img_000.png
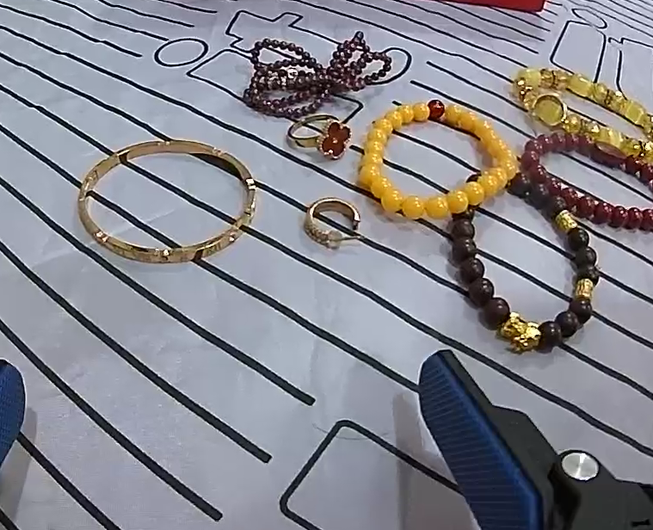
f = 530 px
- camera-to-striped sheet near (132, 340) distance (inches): 5.5
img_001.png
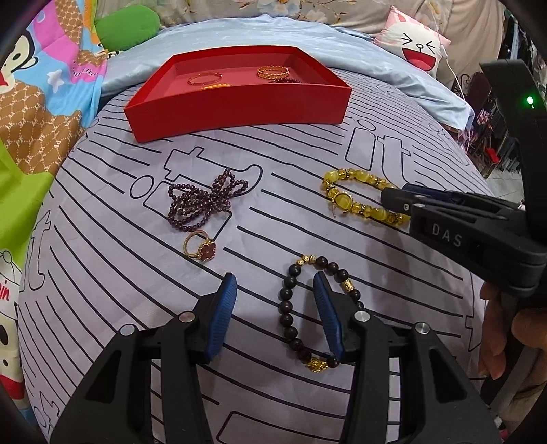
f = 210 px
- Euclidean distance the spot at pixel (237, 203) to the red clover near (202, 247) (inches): 1.8
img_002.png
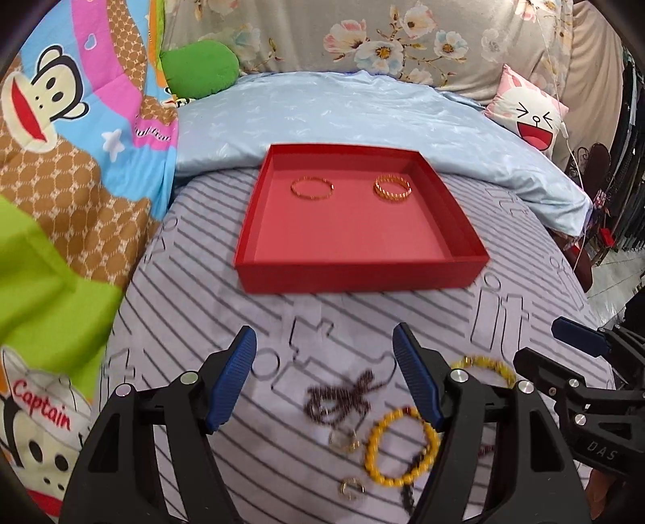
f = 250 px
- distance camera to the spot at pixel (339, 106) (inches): 21.4
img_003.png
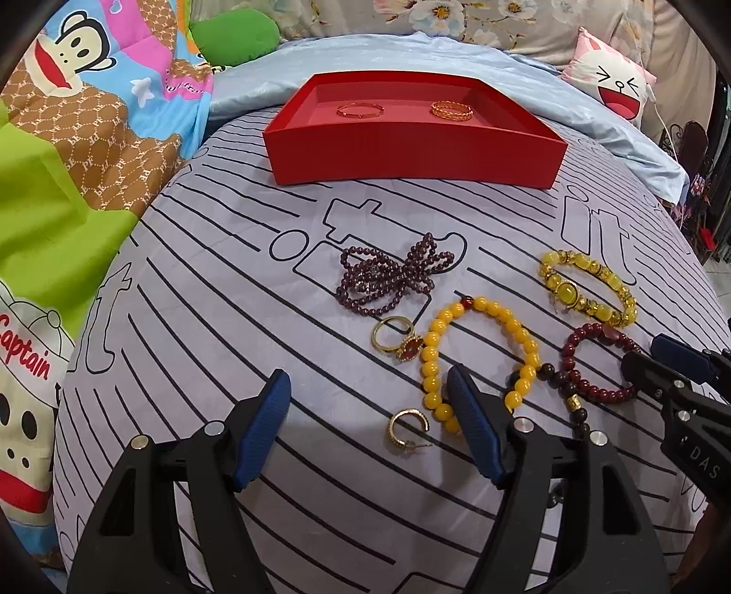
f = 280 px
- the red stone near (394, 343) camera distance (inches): 5.2
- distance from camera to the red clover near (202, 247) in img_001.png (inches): 5.1
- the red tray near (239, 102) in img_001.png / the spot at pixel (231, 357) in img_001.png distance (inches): 8.3
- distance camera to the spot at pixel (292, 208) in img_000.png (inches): 6.9
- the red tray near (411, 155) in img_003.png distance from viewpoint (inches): 7.3
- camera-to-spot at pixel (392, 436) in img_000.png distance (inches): 5.1
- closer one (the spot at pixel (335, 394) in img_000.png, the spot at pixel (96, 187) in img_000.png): spot at pixel (335, 394) in img_000.png
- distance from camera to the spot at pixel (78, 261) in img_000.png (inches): 6.1
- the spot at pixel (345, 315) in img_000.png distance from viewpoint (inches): 6.0
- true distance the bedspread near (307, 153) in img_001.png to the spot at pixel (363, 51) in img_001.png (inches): 25.3
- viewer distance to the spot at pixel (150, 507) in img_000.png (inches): 4.4
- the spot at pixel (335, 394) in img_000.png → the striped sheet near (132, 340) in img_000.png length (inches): 2.3
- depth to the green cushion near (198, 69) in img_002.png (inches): 23.9
